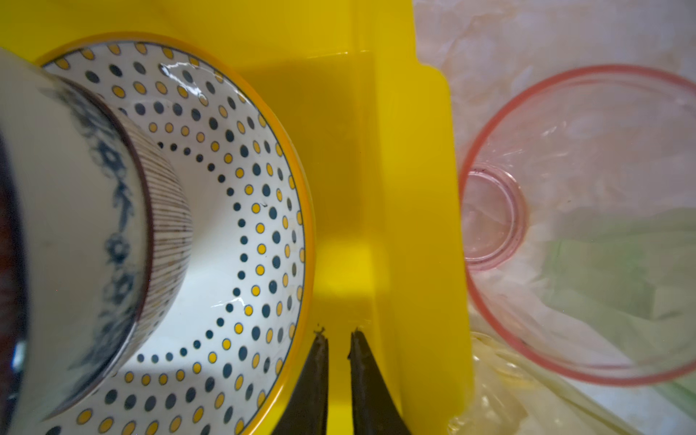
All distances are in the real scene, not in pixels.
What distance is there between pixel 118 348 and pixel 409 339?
3.30 inches

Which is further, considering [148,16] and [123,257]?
[148,16]

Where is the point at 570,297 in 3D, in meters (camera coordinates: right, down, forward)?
(0.144, 0.052, 0.151)

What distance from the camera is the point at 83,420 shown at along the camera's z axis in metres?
0.129

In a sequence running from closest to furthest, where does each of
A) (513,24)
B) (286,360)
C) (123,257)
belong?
(123,257) < (286,360) < (513,24)

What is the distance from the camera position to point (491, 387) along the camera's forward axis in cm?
15.2

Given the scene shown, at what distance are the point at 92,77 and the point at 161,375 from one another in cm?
15.7

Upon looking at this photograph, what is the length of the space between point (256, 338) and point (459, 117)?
0.568 feet

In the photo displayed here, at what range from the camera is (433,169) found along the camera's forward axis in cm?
6.6

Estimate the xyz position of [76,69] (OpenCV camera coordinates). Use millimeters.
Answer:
(-137, -67, 128)

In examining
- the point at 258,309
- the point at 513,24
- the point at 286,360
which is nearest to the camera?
the point at 286,360

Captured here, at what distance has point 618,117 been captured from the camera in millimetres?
150

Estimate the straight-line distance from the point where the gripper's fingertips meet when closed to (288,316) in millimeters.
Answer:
28

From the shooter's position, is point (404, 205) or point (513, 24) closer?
point (404, 205)

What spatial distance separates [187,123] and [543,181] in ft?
0.716

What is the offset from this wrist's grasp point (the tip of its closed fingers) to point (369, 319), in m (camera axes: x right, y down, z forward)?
(0.022, 0.018, 0.064)

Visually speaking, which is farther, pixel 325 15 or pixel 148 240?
pixel 325 15

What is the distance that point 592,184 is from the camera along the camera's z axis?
151mm

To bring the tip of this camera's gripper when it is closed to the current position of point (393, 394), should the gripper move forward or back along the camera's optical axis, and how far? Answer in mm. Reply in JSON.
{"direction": "back", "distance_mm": 21}

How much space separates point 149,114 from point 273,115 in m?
0.087

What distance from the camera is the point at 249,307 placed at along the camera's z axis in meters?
0.133

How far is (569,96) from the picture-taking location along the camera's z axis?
153mm

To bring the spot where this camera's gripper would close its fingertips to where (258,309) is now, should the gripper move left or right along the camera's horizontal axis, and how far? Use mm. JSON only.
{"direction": "left", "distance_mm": 41}

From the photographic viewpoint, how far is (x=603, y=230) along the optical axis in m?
0.150

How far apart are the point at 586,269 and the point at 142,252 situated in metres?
0.226

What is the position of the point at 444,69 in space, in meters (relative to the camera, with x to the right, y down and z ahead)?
(0.070, -0.084, 0.161)

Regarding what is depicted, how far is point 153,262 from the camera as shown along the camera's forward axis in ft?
0.249
